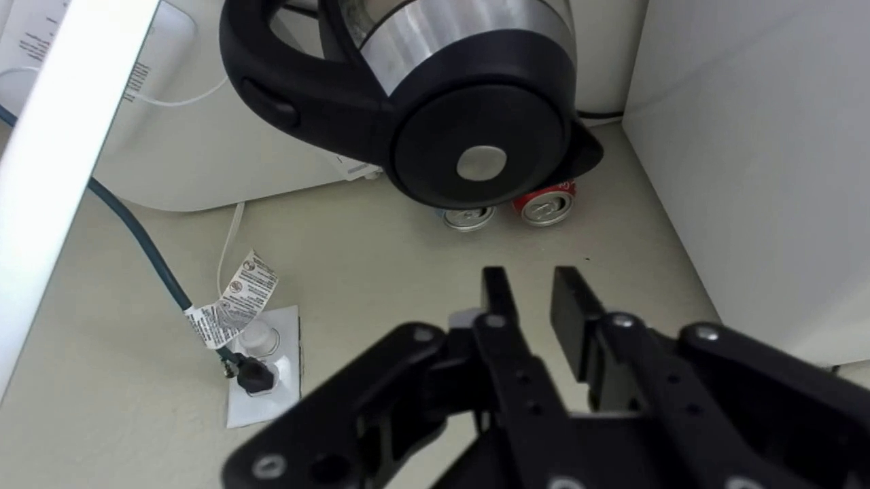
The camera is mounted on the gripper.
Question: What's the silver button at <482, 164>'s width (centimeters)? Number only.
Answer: 2.6

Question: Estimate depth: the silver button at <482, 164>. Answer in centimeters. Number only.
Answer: 26.0

